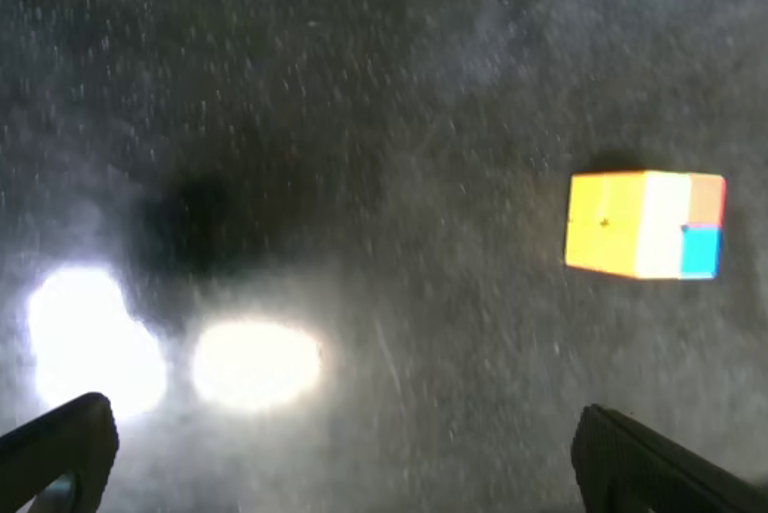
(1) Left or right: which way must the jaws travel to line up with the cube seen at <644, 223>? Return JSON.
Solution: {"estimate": "right"}
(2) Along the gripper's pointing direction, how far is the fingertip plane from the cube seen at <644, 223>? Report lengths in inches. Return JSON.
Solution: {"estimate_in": 5.4}
